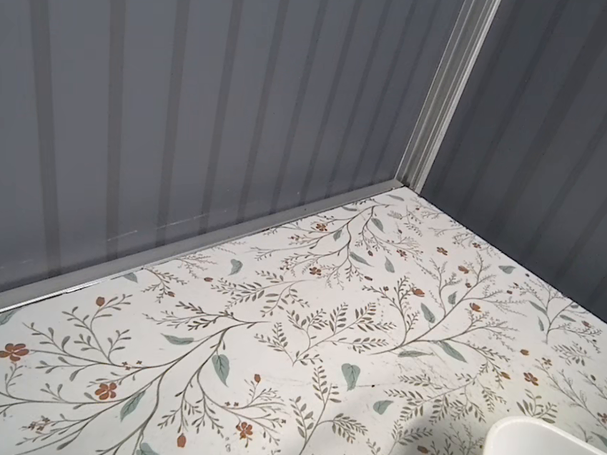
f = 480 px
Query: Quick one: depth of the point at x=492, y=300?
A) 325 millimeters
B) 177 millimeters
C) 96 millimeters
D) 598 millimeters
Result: D
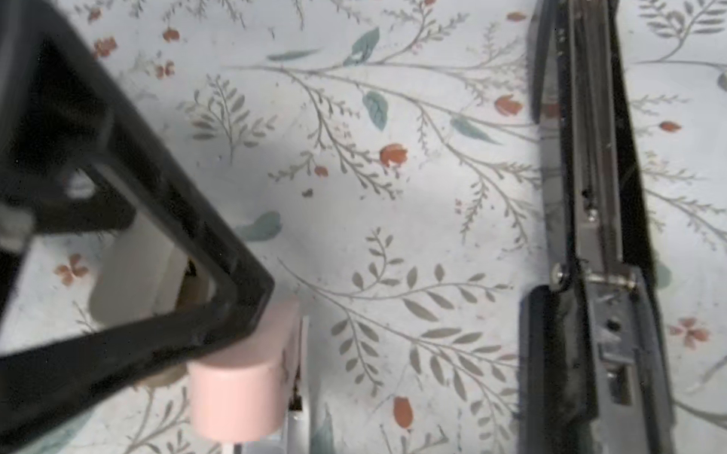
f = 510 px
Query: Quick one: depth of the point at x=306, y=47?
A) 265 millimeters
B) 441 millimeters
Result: A
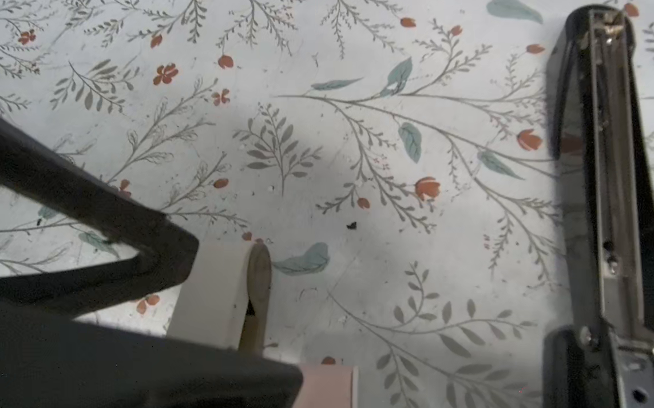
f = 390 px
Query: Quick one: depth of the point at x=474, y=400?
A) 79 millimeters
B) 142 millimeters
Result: B
